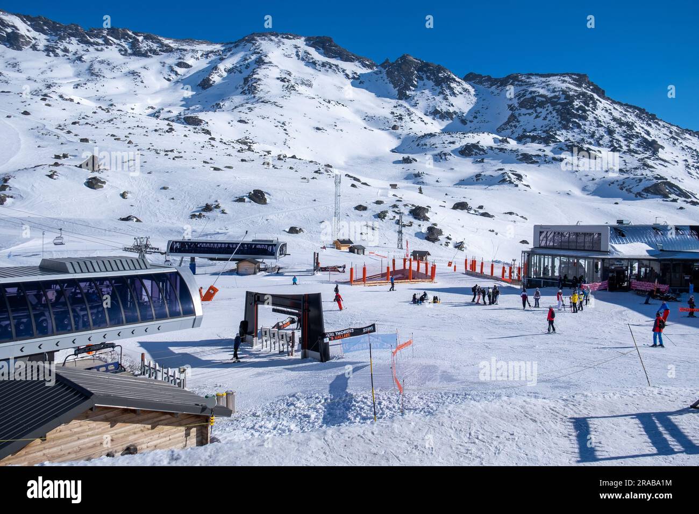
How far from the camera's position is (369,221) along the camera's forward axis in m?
65.6

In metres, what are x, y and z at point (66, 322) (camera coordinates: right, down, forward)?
(-7.67, 1.77, 12.07)

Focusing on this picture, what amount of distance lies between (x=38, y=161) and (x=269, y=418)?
279 ft

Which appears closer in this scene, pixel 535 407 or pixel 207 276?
pixel 535 407

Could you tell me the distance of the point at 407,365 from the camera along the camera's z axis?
14.9 meters

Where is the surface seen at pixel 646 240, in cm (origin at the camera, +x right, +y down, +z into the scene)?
(2198, -126, 3297)

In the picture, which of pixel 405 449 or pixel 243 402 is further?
pixel 243 402

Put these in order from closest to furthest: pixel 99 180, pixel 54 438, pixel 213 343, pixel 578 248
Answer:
pixel 54 438, pixel 213 343, pixel 578 248, pixel 99 180

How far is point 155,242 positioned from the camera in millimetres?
49562

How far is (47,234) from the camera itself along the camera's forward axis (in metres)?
49.2

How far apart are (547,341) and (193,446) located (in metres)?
13.5

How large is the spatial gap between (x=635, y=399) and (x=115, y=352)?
1737cm

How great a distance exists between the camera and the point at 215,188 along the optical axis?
236ft

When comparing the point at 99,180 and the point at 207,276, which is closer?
the point at 207,276

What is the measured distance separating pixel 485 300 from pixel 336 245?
88.0ft

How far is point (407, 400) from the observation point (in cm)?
1184

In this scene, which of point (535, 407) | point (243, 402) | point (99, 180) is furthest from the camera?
point (99, 180)

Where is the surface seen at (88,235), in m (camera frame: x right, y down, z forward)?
(-29.49, -2.46, 50.25)

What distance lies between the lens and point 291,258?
152ft

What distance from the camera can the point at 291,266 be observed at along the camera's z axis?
43469mm

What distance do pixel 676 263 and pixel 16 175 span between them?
8158cm

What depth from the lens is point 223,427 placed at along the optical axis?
1123cm
